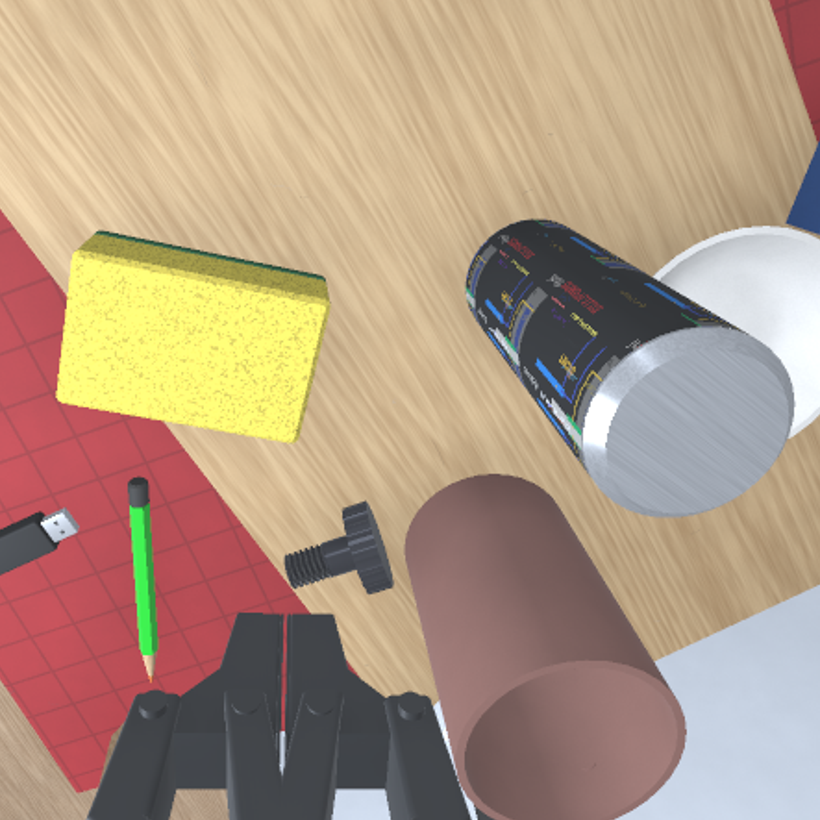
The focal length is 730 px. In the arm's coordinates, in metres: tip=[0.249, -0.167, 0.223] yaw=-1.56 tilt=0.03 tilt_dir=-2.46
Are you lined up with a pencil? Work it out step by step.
Pencil: at (143, 571)
Spot straight below the gripper: (285, 365)
Gap right in the picture: about -0.063 m
Gap up in the picture: about -0.116 m
Picture right, in the arm's axes = (cos(yaw), sin(yaw)) = (cos(-1.56), sin(-1.56)) = (0.011, -1.000)
Picture up, in the arm's axes = (-sin(yaw), cos(yaw)) = (1.000, 0.011)
Move = gap right * picture right + gap up * picture up = -0.063 * (0.011, -1.000) + (-0.116) * (1.000, 0.011) = (-0.117, 0.062) m
Goal = tip + move = (0.249, -0.167) + (-0.117, 0.062) = (0.132, -0.105) m
Length of the move = sqrt((-0.117)^2 + 0.062^2) = 0.132 m
Lined up (within 0.02 m)? 0.132 >= 0.02, so no
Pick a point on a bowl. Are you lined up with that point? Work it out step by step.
Bowl: at (782, 304)
Spot straight below the gripper: (285, 365)
Gap right in the picture: about 0.208 m
Gap up in the picture: about 0.019 m
Picture right, in the arm's axes = (cos(yaw), sin(yaw)) = (cos(-1.56), sin(-1.56)) = (0.011, -1.000)
Picture up, in the arm's axes = (-sin(yaw), cos(yaw)) = (1.000, 0.011)
Move = gap right * picture right + gap up * picture up = 0.208 * (0.011, -1.000) + 0.019 * (1.000, 0.011) = (0.021, -0.208) m
Goal = tip + move = (0.249, -0.167) + (0.021, -0.208) = (0.270, -0.375) m
Length of the move = sqrt(0.021^2 + (-0.208)^2) = 0.209 m
Lined up (within 0.02 m)? 0.209 >= 0.02, so no
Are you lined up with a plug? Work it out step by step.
Plug: at (26, 539)
Spot straight below the gripper: (285, 365)
Gap right in the picture: about -0.114 m
Gap up in the picture: about -0.098 m
Picture right, in the arm's axes = (cos(yaw), sin(yaw)) = (cos(-1.56), sin(-1.56)) = (0.011, -1.000)
Picture up, in the arm's axes = (-sin(yaw), cos(yaw)) = (1.000, 0.011)
Move = gap right * picture right + gap up * picture up = -0.114 * (0.011, -1.000) + (-0.098) * (1.000, 0.011) = (-0.099, 0.113) m
Goal = tip + move = (0.249, -0.167) + (-0.099, 0.113) = (0.150, -0.054) m
Length of the move = sqrt((-0.099)^2 + 0.113^2) = 0.150 m
Lined up (within 0.02 m)? 0.150 >= 0.02, so no
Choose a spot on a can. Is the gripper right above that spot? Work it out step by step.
Can: at (632, 371)
Spot straight below the gripper: (285, 365)
Gap right in the picture: about 0.081 m
Gap up in the picture: about 0.041 m
Picture right, in the arm's axes = (cos(yaw), sin(yaw)) = (cos(-1.56), sin(-1.56)) = (0.011, -1.000)
Picture up, in the arm's axes = (-sin(yaw), cos(yaw)) = (1.000, 0.011)
Move = gap right * picture right + gap up * picture up = 0.081 * (0.011, -1.000) + 0.041 * (1.000, 0.011) = (0.042, -0.081) m
Goal = tip + move = (0.249, -0.167) + (0.042, -0.081) = (0.291, -0.248) m
Length of the move = sqrt(0.042^2 + (-0.081)^2) = 0.091 m
Lined up (within 0.02 m)? 0.091 >= 0.02, so no
